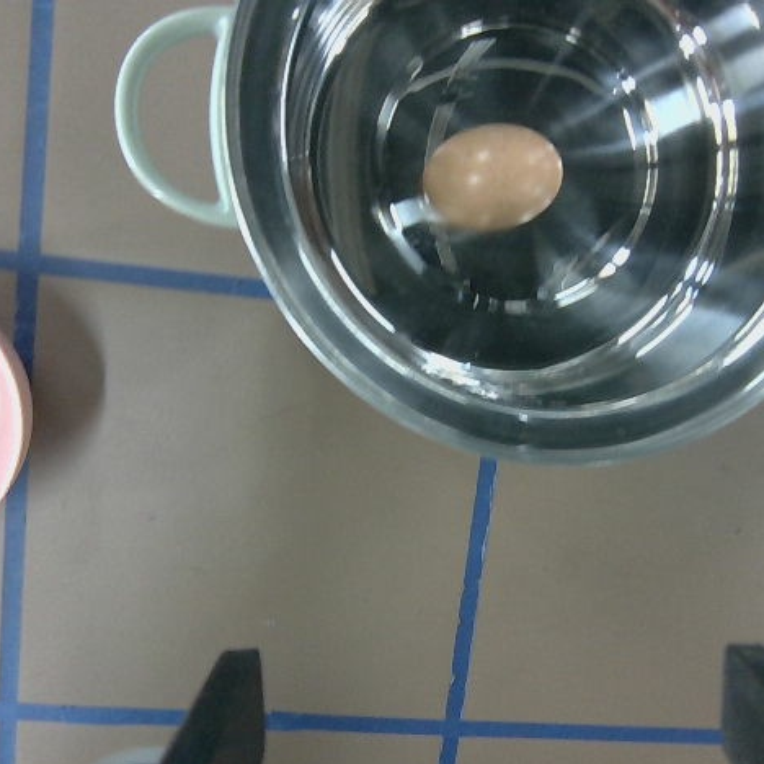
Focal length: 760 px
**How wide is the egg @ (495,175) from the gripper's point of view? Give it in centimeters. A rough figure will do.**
I'd say 6cm.

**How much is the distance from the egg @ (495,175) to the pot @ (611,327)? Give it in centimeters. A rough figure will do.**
Somewhere around 9cm.

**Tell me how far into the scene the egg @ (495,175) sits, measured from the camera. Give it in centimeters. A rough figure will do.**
31cm from the camera.

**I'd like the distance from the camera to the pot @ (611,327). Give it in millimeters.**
Around 340mm.

